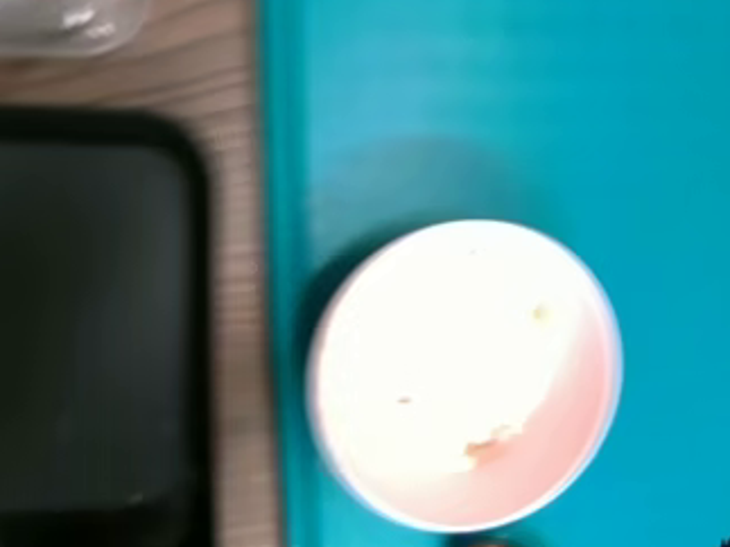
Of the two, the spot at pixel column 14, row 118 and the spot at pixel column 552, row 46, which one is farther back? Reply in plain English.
That's the spot at pixel column 552, row 46.

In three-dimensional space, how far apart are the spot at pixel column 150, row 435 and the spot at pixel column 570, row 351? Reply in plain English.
They're about 0.178 m apart.

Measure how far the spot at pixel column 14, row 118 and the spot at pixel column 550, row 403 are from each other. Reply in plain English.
~0.241 m

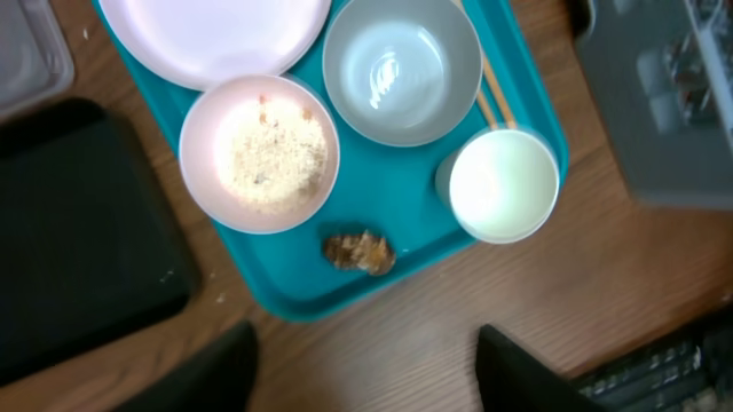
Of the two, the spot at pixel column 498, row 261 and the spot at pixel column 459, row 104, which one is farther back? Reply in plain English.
That's the spot at pixel column 498, row 261.

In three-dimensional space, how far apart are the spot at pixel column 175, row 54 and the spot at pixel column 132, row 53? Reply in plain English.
They're about 0.031 m apart.

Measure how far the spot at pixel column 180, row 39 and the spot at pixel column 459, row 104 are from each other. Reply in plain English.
~0.235 m

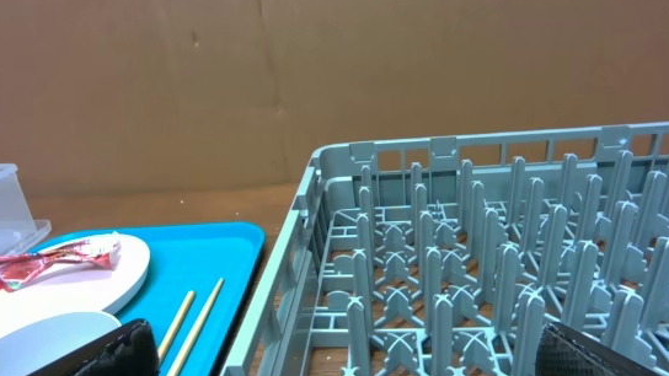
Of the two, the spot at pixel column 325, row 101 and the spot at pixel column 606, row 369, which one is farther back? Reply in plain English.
That's the spot at pixel column 325, row 101.

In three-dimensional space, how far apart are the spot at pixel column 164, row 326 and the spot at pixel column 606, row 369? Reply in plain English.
They're about 0.376 m apart.

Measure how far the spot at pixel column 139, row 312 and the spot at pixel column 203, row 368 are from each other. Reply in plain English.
~0.114 m

